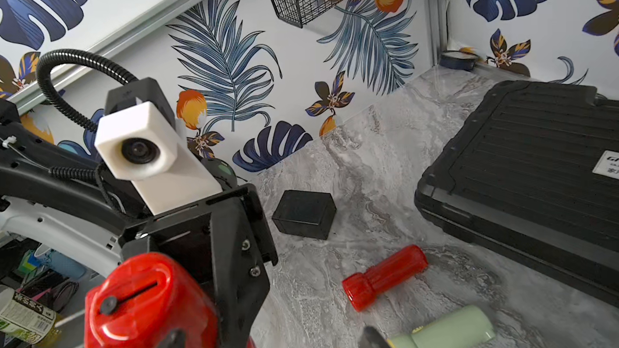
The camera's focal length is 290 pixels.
| the small black box seen at 304,213 camera range | 54.7 cm. |
| the small black box seen at 304,213_width | 11.3 cm. |
